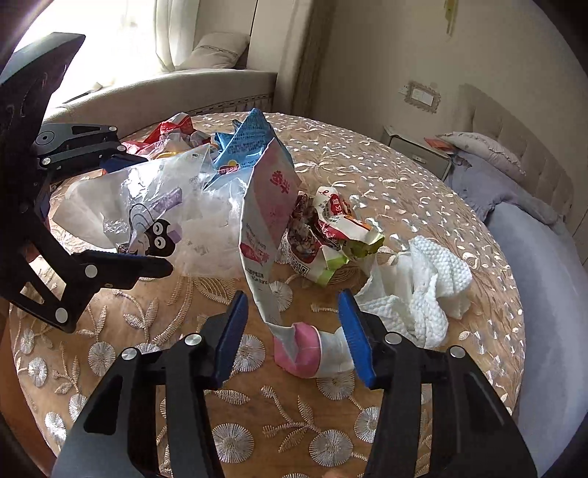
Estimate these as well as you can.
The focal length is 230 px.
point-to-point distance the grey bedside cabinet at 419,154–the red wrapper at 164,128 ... 1.460 meters
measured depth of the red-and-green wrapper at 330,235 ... 0.137 meters
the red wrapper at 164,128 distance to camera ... 0.237 meters
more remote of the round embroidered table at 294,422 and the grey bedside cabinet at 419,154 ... the grey bedside cabinet
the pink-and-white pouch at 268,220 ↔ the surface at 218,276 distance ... 0.056 meters
